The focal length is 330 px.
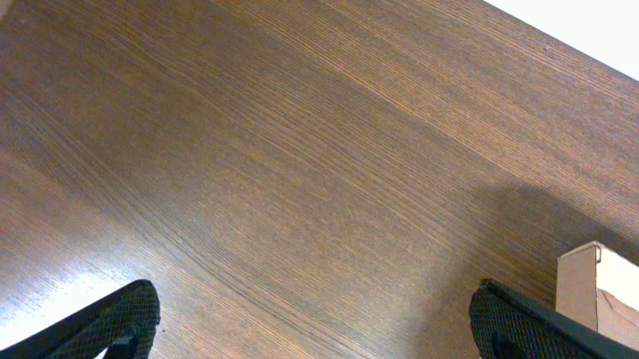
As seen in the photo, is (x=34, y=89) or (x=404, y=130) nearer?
(x=404, y=130)

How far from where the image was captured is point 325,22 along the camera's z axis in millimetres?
366

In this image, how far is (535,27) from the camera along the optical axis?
34.9cm

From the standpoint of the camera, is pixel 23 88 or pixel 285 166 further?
pixel 23 88

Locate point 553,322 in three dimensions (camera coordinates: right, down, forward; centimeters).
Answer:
(4.8, 2.9, 6.6)

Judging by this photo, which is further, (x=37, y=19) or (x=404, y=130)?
(x=37, y=19)

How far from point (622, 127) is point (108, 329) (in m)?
0.463

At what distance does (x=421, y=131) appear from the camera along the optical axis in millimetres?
354

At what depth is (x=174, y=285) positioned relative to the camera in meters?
0.367

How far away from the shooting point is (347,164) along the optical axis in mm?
358

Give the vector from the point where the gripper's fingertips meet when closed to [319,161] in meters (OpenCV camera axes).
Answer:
(-0.001, -0.055, 0.265)

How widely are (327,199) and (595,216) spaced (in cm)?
28.3

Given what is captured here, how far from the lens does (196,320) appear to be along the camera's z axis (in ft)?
1.193

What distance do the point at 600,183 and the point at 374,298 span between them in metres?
0.268

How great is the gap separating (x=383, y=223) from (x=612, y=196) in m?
0.241

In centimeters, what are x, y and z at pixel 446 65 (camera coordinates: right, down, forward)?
(13.8, -12.7, 35.4)

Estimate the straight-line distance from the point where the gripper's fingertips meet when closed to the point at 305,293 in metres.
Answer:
0.277

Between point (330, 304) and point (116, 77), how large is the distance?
363 millimetres

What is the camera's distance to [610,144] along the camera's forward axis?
0.340 meters

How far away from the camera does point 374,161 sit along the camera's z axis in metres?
0.356

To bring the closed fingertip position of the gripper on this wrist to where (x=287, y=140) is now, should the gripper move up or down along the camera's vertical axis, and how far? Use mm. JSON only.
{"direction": "up", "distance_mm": 79}

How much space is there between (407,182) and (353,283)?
0.408 feet

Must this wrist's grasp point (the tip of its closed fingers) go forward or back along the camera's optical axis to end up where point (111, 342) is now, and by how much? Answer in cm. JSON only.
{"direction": "back", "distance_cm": 2.1}

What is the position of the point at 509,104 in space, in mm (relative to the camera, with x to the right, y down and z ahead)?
(204, -83, 348)

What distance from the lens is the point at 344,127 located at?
36.0 centimetres
